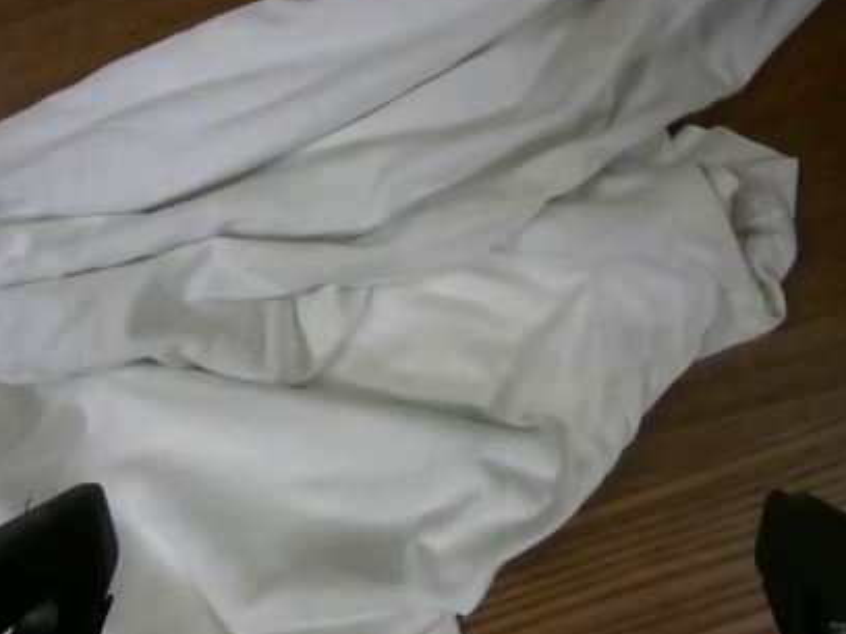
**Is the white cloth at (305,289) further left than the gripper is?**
Yes

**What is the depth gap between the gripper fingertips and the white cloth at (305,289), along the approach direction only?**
16.5cm

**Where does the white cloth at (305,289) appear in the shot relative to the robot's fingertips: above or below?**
Above

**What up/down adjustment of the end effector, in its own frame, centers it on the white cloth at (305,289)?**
4.4cm down

